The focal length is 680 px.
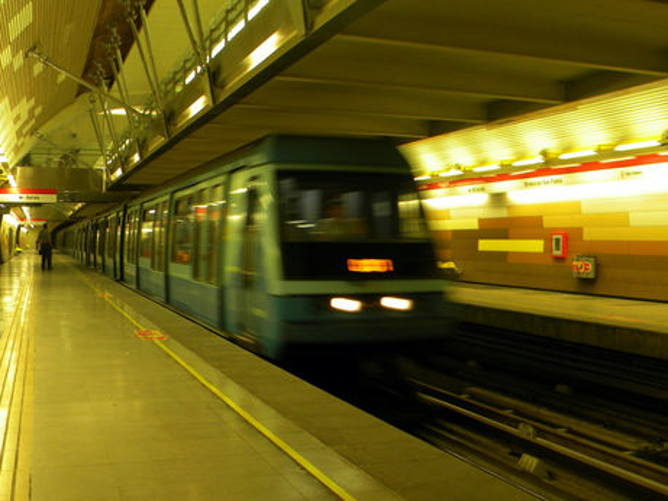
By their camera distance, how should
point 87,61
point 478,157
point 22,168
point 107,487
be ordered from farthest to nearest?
point 22,168
point 87,61
point 478,157
point 107,487

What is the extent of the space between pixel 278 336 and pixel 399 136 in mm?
7106

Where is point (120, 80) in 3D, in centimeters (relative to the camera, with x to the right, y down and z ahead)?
(-675, -539, 2131)

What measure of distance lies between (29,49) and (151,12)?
6831 millimetres

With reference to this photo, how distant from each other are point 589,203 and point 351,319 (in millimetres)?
9375

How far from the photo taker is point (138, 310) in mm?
12675

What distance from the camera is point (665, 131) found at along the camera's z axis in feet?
40.9

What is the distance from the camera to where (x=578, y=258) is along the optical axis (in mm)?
15206

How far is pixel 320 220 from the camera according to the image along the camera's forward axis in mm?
7609

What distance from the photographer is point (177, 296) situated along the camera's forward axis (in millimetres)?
12355

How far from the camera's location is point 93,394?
6046 mm

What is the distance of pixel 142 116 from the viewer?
16.1 m

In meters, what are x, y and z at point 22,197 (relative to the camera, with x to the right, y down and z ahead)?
(-12.91, -2.19, 27.49)

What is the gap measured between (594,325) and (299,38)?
6495mm

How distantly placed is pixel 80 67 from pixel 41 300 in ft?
29.7

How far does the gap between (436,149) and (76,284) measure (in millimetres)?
11138

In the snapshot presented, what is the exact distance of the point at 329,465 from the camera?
4205 millimetres

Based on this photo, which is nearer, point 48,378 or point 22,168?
point 48,378

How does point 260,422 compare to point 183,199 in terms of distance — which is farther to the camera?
point 183,199

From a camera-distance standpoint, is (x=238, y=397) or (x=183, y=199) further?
(x=183, y=199)

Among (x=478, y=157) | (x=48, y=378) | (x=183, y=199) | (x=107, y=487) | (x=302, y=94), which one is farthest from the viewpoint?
(x=478, y=157)

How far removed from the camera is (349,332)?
724cm

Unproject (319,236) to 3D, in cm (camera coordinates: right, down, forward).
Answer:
(-17, -15, 753)
